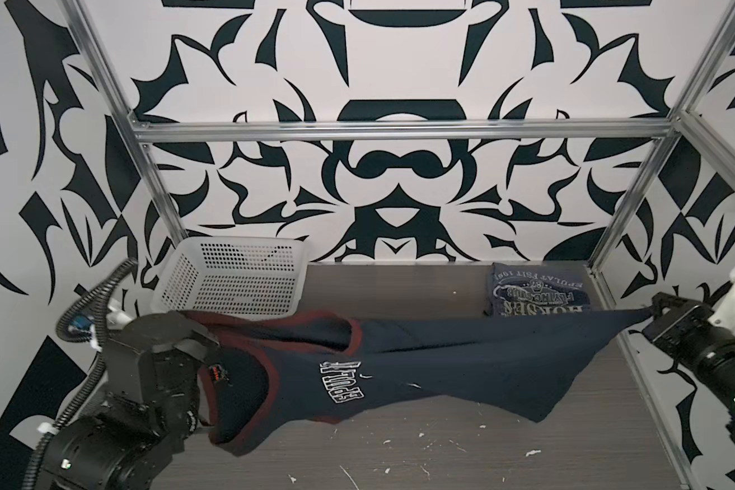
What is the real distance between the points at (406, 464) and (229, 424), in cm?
36.6
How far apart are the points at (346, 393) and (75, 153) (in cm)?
68.3
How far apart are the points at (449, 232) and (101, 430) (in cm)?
100.0
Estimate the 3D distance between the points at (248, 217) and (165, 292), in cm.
29.1
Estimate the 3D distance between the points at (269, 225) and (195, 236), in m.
0.20
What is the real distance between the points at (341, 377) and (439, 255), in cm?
62.8
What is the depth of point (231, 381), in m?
0.72
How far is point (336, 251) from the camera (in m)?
1.26
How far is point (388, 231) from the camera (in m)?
1.19
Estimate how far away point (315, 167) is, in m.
1.05
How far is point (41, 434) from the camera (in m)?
0.37
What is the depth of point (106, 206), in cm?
90.1
